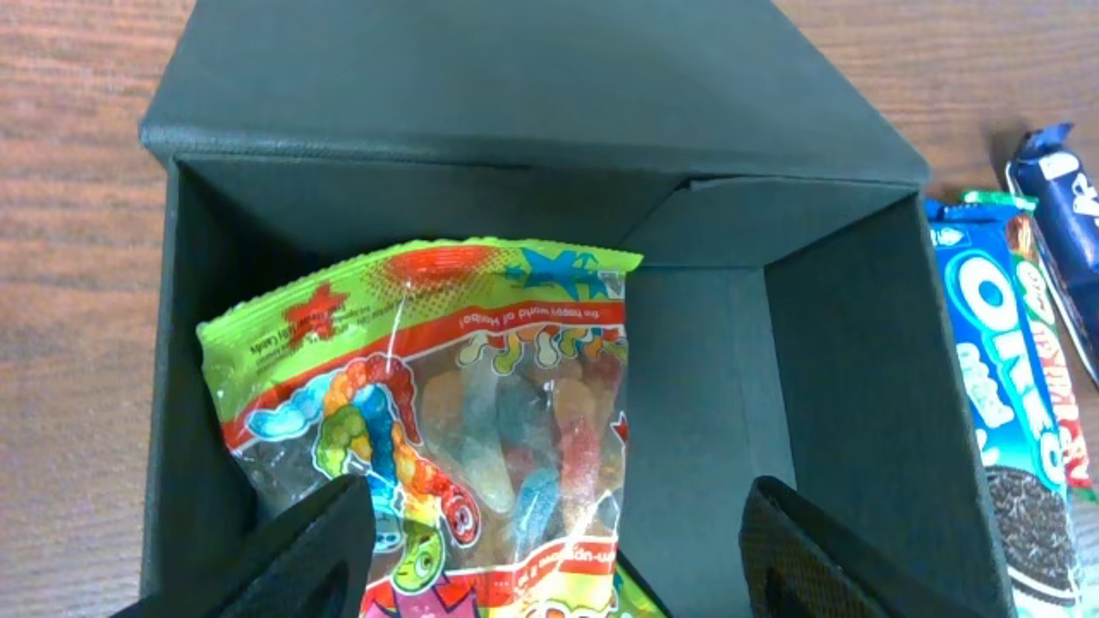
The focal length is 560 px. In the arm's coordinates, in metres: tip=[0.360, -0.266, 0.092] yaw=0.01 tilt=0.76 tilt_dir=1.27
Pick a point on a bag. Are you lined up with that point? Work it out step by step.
Bag: at (466, 404)
Going straight down, the gripper lands at: (481, 486)
Error right in the picture ≈ -0.005 m
Error up in the picture ≈ 0.023 m
Picture right, in the arm's axes = (cos(yaw), sin(yaw)) = (cos(0.01), sin(0.01)) = (1.000, 0.010)
Picture up, in the arm's axes = (-sin(yaw), cos(yaw)) = (-0.010, 1.000)
Move = error right * picture right + error up * picture up = -0.005 * (1.000, 0.010) + 0.023 * (-0.010, 1.000) = (-0.005, 0.023) m
Goal = tip + move = (0.360, -0.266) + (-0.005, 0.023) = (0.355, -0.243) m
Distance to move = sqrt((-0.005)^2 + 0.023^2) = 0.024 m
Lined up (within 0.02 m)? 0.024 >= 0.02, so no
